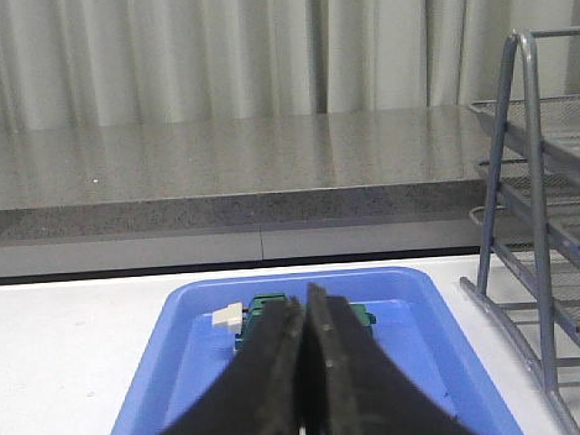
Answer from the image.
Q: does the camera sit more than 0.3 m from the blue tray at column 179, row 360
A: Yes
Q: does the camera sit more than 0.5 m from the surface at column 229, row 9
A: Yes
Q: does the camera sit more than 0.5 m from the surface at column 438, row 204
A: Yes
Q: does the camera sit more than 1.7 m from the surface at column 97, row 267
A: No
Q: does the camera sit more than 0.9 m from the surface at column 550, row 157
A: No
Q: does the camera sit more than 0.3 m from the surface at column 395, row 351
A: Yes
